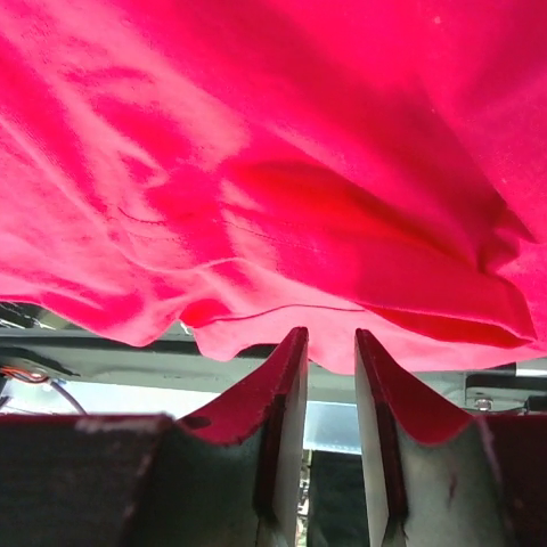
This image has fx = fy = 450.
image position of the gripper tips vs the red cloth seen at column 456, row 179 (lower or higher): Lower.
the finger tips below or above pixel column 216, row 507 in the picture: Above.
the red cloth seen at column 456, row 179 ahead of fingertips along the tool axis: 25 mm.
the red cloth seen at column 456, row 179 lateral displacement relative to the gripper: Right 38 mm.
